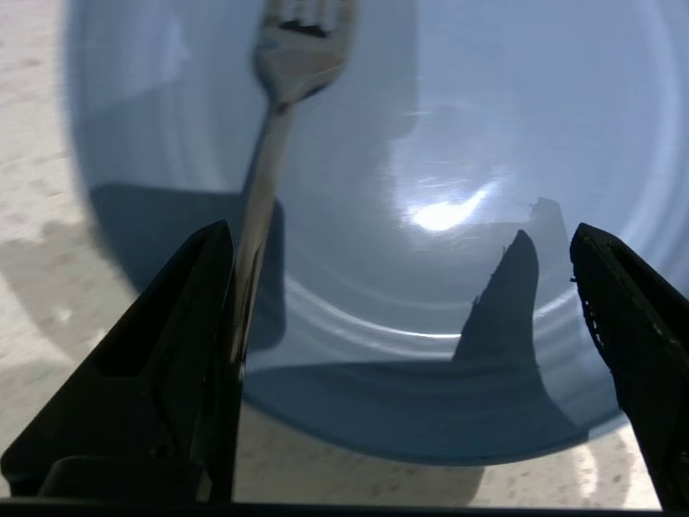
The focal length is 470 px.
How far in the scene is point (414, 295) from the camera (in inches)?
5.48

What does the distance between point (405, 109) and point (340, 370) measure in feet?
0.261

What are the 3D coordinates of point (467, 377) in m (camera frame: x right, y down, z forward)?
(0.036, 0.035, 0.136)

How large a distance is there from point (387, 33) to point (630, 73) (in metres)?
0.075

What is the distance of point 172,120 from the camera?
13.1 centimetres

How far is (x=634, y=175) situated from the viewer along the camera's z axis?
13.9cm

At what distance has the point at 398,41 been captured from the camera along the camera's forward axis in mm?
138

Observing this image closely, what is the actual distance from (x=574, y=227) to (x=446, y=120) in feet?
0.167

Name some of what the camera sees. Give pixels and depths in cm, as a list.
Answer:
- fork (266, 165): 13.4 cm

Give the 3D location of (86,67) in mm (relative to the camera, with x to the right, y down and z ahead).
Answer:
(-66, -49, 121)

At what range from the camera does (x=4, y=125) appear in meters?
0.139

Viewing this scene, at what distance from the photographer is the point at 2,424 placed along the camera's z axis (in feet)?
0.447

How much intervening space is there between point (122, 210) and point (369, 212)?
0.069 m

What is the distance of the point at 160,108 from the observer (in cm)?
13.0

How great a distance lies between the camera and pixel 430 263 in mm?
139
